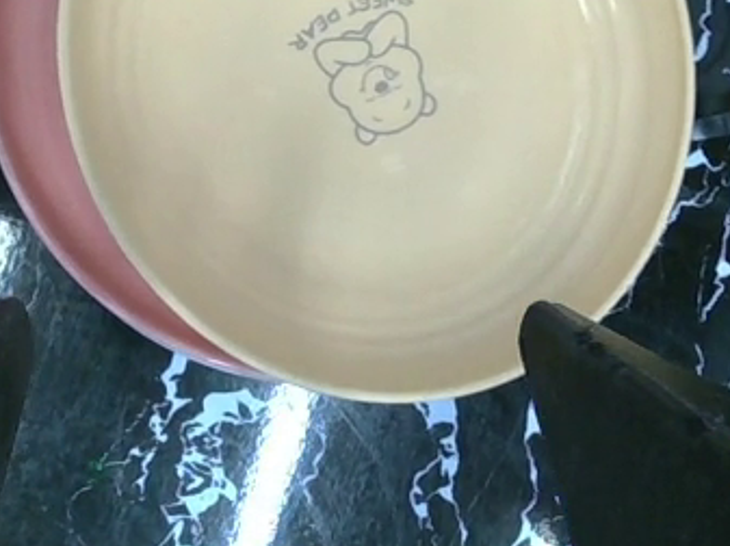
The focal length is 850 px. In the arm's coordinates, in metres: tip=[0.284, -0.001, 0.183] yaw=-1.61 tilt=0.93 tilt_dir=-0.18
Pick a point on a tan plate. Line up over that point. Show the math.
Tan plate: pixel (380, 74)
Going straight down, the gripper lands at: (225, 301)
Gap right in the picture ≈ 0.050 m
Gap up in the picture ≈ 0.072 m
Picture right, in the arm's axes = (cos(yaw), sin(yaw)) = (cos(-1.61), sin(-1.61)) = (-0.039, -0.999)
Picture up, in the arm's axes = (-sin(yaw), cos(yaw)) = (0.999, -0.039)
Move = gap right × picture right + gap up × picture up = 0.050 × (-0.039, -0.999) + 0.072 × (0.999, -0.039) = (0.070, -0.053) m
New position = tip + move = (0.284, -0.001) + (0.070, -0.053) = (0.354, -0.054) m
Length of the move = √(0.070² + (-0.053)²) = 0.088 m
Already lined up (within 0.02 m)? 0.088 ≥ 0.02, so no
